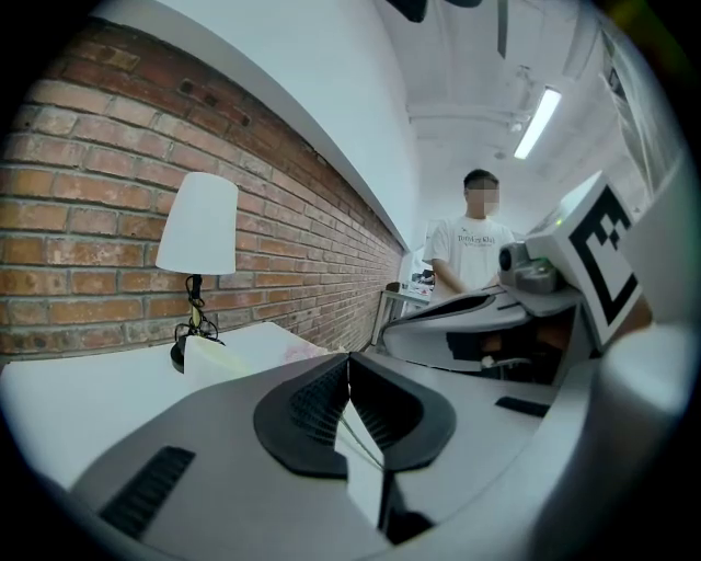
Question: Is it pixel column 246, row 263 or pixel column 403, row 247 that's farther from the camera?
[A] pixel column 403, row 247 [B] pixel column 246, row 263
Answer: A

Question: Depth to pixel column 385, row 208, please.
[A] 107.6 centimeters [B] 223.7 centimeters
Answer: A

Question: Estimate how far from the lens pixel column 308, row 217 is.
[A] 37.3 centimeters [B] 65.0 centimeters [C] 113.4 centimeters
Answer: B

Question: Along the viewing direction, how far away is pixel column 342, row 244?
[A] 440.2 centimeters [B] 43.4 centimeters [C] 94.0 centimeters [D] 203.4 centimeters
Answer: C

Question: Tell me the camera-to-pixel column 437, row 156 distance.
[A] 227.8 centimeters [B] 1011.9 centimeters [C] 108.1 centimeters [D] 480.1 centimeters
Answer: A

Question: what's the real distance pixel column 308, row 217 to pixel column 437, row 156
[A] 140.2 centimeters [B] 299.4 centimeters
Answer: B

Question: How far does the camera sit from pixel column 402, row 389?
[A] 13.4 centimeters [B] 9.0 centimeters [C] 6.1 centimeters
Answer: C

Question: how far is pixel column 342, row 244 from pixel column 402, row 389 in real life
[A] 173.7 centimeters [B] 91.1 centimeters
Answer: B

